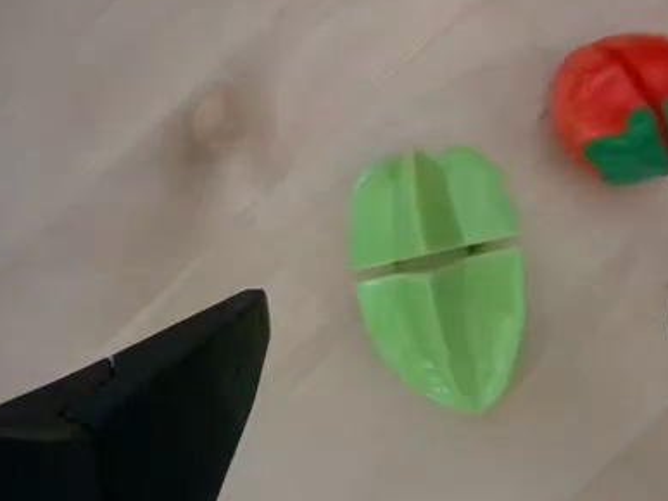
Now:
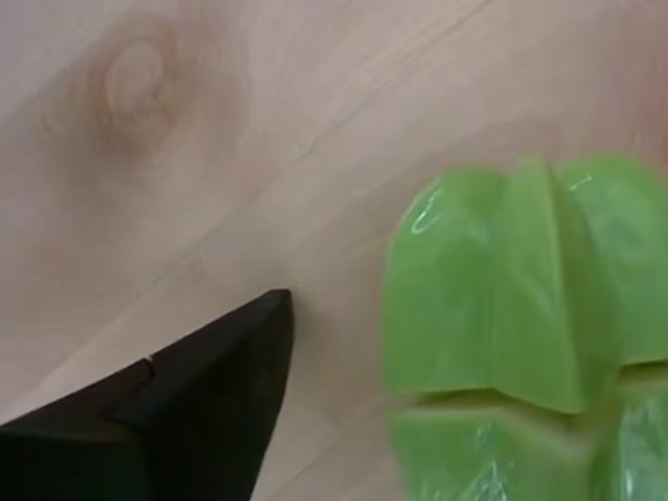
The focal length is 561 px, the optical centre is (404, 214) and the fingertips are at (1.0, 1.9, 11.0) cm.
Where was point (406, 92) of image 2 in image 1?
[364, 116]
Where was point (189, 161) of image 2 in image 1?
[243, 162]
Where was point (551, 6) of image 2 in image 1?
[446, 65]
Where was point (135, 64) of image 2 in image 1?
[209, 110]
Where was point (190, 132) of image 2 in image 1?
[243, 145]
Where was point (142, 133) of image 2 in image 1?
[215, 148]
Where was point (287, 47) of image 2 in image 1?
[295, 95]
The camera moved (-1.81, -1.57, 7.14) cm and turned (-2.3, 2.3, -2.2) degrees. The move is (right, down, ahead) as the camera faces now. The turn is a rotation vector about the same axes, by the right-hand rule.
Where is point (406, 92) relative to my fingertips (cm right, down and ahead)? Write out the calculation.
In image 1: (364, 116)
Lens distortion: small
Without the rotation = (364, 116) rotated by (2.3, -2.3, 2.2) degrees = (345, 90)
Shift in x = 345 - 406 = -61 px
Pixels from centre = 345 - 404 = -59 px
Depth = (focal length * move right - pixels from centre * move ahead) / shift = (561 * (-1.81) - (-59) * 7.14) / (-61) = (-1015.41 - (-421.26)) / (-61) = -594.15 / (-61) = 9.7 cm
Right of the camera = (x - centre x) * depth / focal length = (406 - 404) * 9.7 / 561 = 0.0 cm
Down from the camera = (y - centre y) * depth / focal length = (92 - 214) * 9.7 / 561 = -2.1 cm
From the fingertips = (right, down, depth) - fingertips = (0.0, -2.1, 9.7) - (1.0, 1.9, 11.0) = (-1.0, -4.0, -1.3) cm
Between the fingers? no
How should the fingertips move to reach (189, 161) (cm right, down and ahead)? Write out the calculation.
In image 1: (243, 162)
Lens distortion: small
Without the rotation = (243, 162) rotated by (2.3, -2.3, 2.2) degrees = (220, 132)
Shift in x = 220 - 189 = 31 px
Pixels from centre = 220 - 404 = -184 px
Depth = (focal length * move right - pixels from centre * move ahead) / shift = (561 * (-1.81) - (-184) * 7.14) / 31 = (-1015.41 - (-1313.76)) / 31 = 298.35 / 31 = 9.6 cm
Right of the camera = (x - centre x) * depth / focal length = (189 - 404) * 9.6 / 561 = -3.7 cm
Down from the camera = (y - centre y) * depth / focal length = (161 - 214) * 9.6 / 561 = -0.9 cm
From the fingertips = (right, down, depth) - fingertips = (-3.7, -0.9, 9.6) - (1.0, 1.9, 11.0) = (-4.7, -2.8, -1.4) cm
Between the fingers? no
